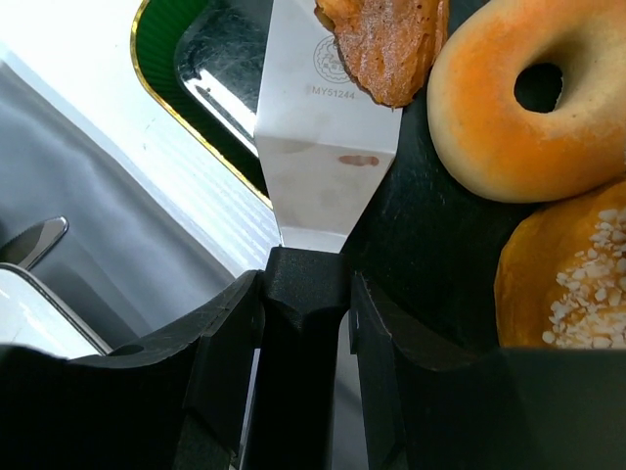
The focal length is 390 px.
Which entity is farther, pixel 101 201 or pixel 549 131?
pixel 101 201

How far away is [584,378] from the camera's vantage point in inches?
1.31

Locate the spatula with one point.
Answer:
(329,137)

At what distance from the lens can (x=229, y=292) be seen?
121mm

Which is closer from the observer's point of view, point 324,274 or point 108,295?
point 324,274

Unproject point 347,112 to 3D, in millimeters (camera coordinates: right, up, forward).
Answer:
(11, 52, 166)

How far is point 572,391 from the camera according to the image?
0.033m

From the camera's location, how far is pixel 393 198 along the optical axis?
0.576ft

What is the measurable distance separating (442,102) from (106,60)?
16.5cm

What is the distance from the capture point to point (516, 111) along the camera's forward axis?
135 mm

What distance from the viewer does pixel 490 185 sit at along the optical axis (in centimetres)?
14.5

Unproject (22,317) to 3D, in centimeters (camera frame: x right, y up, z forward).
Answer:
(-14.1, -4.0, 17.9)

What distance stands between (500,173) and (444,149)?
0.89 inches

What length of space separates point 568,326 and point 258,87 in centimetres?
15.5

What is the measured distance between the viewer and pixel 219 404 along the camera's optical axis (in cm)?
8.6

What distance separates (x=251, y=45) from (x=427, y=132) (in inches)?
3.61

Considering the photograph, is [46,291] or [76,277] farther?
[76,277]

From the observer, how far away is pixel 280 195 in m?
0.152
